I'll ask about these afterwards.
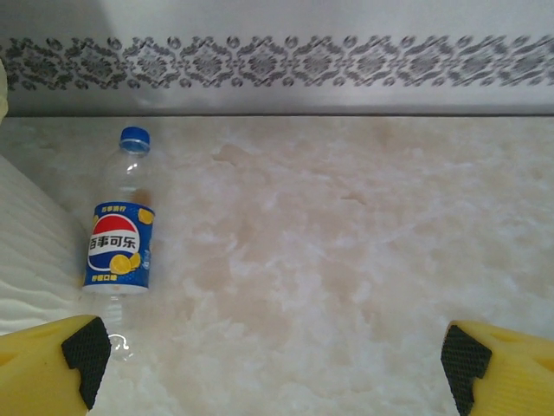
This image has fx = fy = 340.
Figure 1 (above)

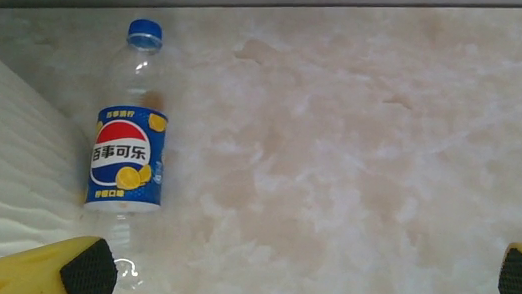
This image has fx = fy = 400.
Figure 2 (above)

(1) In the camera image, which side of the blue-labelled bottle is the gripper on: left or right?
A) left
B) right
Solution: B
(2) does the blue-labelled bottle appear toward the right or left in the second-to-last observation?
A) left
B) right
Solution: A
